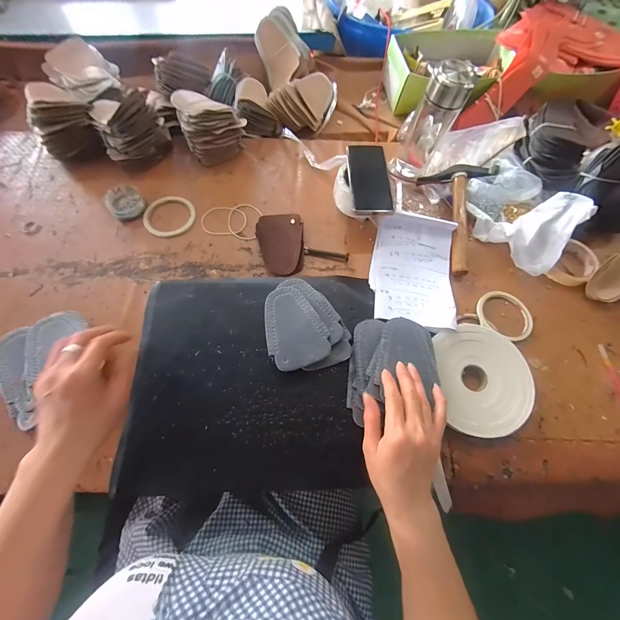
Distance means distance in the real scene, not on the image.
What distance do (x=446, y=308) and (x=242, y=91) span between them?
64.3 cm

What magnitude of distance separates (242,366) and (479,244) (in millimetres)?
502

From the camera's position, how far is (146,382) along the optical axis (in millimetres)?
404

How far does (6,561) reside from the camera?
0.855 ft

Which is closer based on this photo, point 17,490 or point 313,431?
point 17,490

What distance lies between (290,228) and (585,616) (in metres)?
1.471

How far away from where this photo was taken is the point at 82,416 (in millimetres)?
279

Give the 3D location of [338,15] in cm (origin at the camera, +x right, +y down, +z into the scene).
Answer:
(7.2, -74.5, 71.0)

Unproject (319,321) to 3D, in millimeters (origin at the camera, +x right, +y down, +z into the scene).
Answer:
(15, 18, 427)

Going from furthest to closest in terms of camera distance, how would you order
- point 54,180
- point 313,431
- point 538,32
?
point 538,32 > point 54,180 > point 313,431

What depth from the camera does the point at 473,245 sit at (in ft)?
1.826

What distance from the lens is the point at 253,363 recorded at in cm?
42.3

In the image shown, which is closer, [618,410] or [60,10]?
[618,410]

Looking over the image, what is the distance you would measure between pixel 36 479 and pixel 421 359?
447mm

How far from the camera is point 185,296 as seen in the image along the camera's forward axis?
1.511 feet

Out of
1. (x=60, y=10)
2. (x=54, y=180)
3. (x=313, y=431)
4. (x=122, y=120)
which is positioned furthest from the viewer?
(x=60, y=10)

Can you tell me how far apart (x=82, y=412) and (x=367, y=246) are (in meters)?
0.477

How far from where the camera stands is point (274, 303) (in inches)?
17.17

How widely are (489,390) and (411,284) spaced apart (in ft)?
0.669

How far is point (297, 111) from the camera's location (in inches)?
25.27

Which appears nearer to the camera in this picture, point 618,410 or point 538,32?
point 618,410

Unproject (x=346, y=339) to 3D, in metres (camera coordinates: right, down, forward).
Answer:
(0.057, 0.045, 0.434)

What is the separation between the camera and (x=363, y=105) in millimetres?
723
